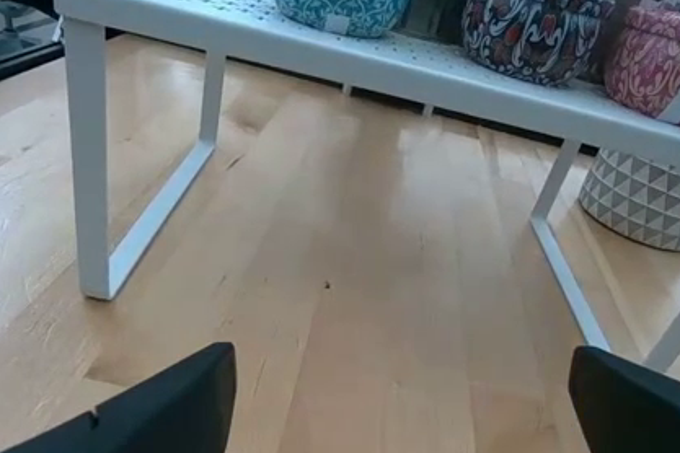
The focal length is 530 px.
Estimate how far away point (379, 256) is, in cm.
38.2
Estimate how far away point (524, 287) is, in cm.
39.2
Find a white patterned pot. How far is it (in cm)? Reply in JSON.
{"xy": [661, 202], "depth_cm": 47.9}
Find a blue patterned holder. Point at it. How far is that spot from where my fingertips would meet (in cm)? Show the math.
Where the fingertips would meet: pixel (410, 371), depth ≈ 10.9 cm
Blue patterned holder: pixel (346, 20), depth ≈ 21.2 cm
Forward = object depth - fingertip depth = 21.2 - 10.9 = 10.3 cm
Right of the fingertips ≈ -1.5 cm
Down from the fingertips ≈ -12.3 cm
Total distance = √(forward² + right² + down²) = √(10.3² + (-1.5)² + (-12.3)²) = 16.1 cm
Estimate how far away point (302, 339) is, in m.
0.296
